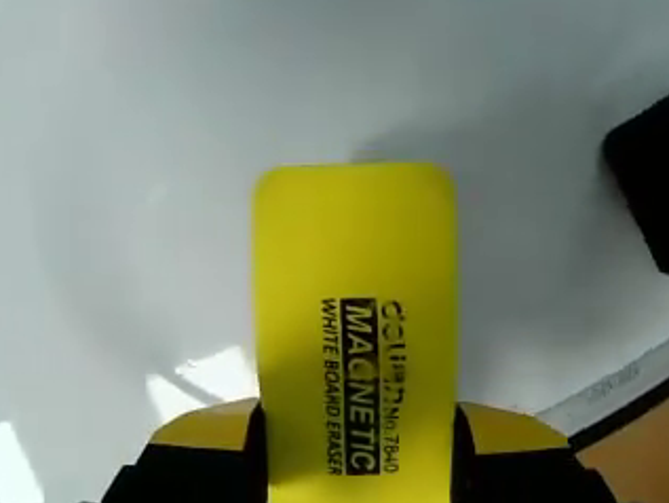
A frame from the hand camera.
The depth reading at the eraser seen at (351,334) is 94 mm.
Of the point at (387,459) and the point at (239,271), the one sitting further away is the point at (239,271).
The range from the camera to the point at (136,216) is 182 mm.
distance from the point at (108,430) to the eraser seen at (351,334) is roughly 156 mm
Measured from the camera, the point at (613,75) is 165 mm away.
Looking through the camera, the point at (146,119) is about 184 mm away.
